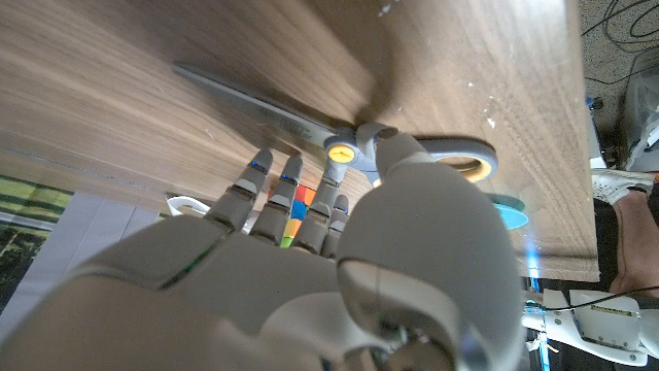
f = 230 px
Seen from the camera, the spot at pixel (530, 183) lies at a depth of 6.4 inches.
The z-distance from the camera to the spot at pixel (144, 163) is 9.9 inches.
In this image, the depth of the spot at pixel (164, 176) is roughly 11.2 inches.
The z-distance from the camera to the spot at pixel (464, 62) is 3.5 inches.
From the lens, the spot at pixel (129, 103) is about 6.0 inches away.
